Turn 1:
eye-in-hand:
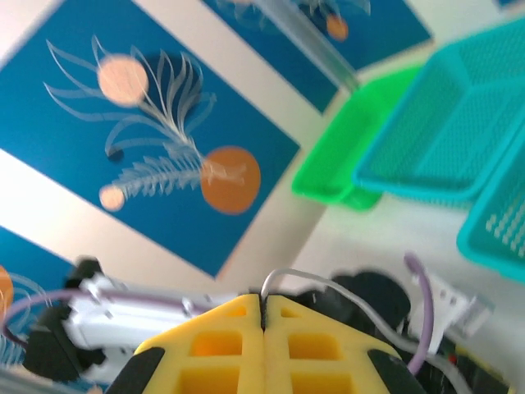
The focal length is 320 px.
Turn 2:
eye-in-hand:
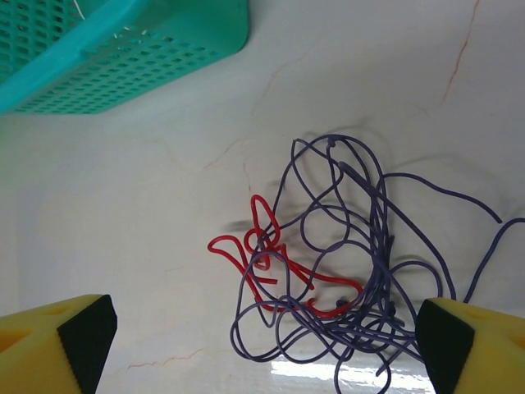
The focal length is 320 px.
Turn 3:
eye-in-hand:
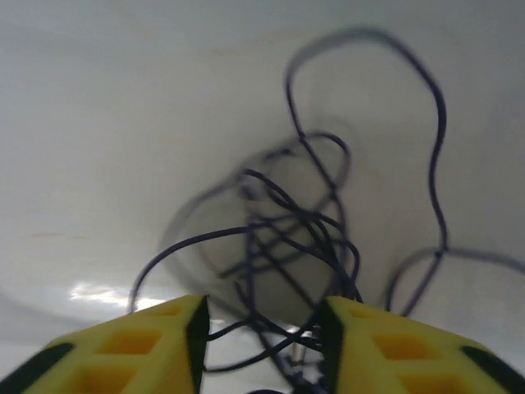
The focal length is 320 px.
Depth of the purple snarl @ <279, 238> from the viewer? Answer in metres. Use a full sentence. The purple snarl @ <279, 238> lies at roughly 0.116 m from the camera.
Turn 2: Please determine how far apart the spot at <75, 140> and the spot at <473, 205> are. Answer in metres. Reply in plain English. Straight-line distance, the spot at <75, 140> to the spot at <473, 205>: 0.363 m.
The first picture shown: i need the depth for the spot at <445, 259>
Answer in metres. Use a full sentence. The camera sees the spot at <445, 259> at a depth of 0.485 m.
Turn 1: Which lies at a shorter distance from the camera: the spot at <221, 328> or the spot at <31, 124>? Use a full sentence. Looking at the spot at <221, 328> and the spot at <31, 124>, what sits nearer the lens is the spot at <221, 328>.
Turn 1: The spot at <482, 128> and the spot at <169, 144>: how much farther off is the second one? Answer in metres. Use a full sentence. Subtracting the depth of the spot at <482, 128> from that of the spot at <169, 144> gives 0.161 m.
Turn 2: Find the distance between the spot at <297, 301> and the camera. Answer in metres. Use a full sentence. In camera coordinates, the spot at <297, 301> has a depth of 0.184 m.
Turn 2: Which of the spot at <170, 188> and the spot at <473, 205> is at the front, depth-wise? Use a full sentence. The nearer to the camera, of the spot at <170, 188> and the spot at <473, 205>, is the spot at <473, 205>.
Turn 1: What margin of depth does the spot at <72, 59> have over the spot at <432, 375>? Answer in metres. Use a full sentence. Along the optical axis, the spot at <72, 59> is offset behind the spot at <432, 375> by 0.345 m.
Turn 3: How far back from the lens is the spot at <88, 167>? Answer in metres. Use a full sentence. The distance between the lens and the spot at <88, 167> is 0.115 m.
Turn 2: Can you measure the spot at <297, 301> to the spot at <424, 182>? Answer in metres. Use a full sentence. The real-world distance between the spot at <297, 301> and the spot at <424, 182> is approximately 0.093 m.
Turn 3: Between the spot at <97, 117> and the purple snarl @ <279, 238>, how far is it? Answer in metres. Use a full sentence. A straight line from the purple snarl @ <279, 238> to the spot at <97, 117> would be 0.078 m long.
